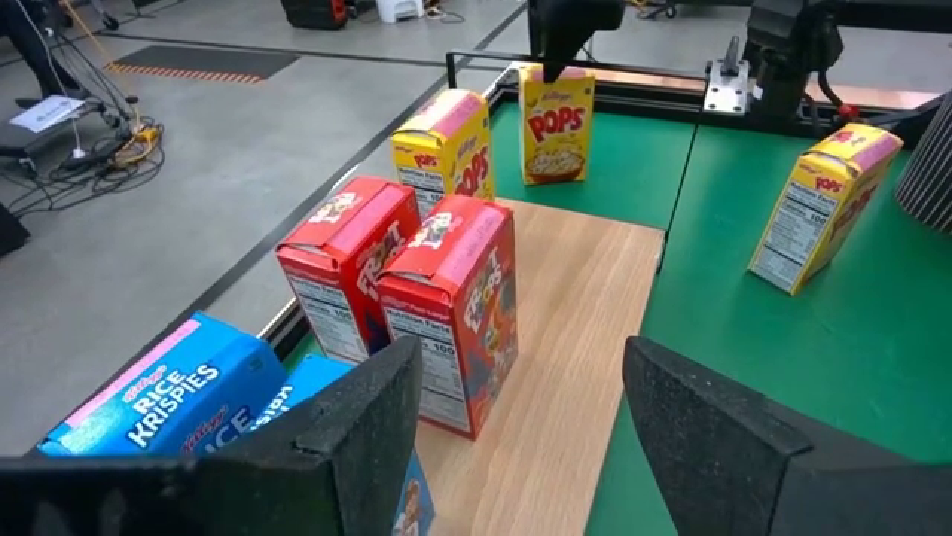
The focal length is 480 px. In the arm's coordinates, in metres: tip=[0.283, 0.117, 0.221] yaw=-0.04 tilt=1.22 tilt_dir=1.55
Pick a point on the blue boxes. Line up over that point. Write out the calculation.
Blue boxes: at (177, 395)
Going straight down, the gripper lands: below the image
Error right in the image: about -0.125 m
Error up in the image: about 0.034 m
Image right, in the arm's axes = (cos(yaw), sin(yaw)) = (cos(-0.04), sin(-0.04)) = (0.999, -0.040)
Image up, in the arm's axes = (-sin(yaw), cos(yaw)) = (0.040, 0.999)
Move = error right * image right + error up * image up = -0.125 * (0.999, -0.040) + 0.034 * (0.040, 0.999) = (-0.124, 0.039) m
Target = tip + move = (0.283, 0.117) + (-0.124, 0.039) = (0.159, 0.156) m
Distance to move = sqrt((-0.124)^2 + 0.039^2) = 0.130 m
Lined up already (within 0.02 m)? 0.130 >= 0.02, so no
